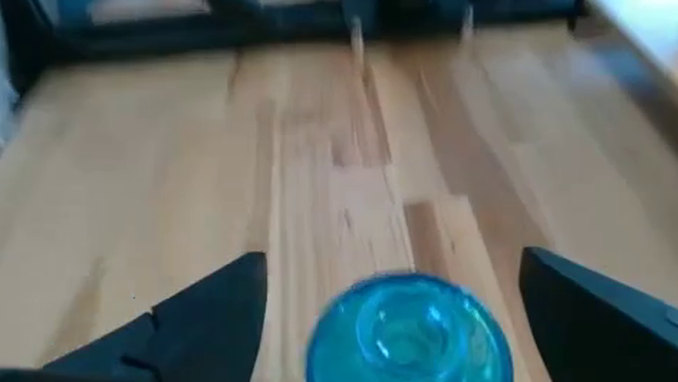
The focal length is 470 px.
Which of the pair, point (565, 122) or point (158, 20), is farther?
point (158, 20)

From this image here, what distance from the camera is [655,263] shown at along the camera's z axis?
263 mm

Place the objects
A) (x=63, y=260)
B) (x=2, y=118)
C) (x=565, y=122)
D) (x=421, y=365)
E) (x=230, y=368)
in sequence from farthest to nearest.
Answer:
(x=2, y=118) > (x=565, y=122) > (x=63, y=260) > (x=421, y=365) > (x=230, y=368)

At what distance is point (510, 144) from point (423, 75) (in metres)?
0.113

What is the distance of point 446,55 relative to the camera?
1.434 ft

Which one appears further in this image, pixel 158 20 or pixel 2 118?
pixel 158 20

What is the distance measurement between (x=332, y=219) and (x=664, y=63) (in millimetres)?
260

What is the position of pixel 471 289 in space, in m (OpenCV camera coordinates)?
(0.075, 0.056, 0.262)

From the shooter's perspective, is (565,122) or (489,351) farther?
(565,122)

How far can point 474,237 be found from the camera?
0.287 m

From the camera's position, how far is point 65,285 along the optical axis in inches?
11.31

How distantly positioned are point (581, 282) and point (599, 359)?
0.014m

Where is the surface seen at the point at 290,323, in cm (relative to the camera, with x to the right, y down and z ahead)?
(-2.6, 7.3, 25.7)

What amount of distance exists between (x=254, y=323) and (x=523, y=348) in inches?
7.37

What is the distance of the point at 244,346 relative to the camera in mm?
90

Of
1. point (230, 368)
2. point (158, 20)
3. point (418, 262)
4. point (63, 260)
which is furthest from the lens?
point (158, 20)

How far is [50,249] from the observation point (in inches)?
12.16

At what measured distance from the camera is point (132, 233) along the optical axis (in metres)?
0.313

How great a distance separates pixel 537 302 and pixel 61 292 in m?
0.284

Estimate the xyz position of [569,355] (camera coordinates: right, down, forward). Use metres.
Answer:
(0.042, 0.030, 0.084)

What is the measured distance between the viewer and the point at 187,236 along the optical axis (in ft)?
1.008

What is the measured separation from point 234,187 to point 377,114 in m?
0.130

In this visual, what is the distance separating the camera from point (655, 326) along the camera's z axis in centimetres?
6.6
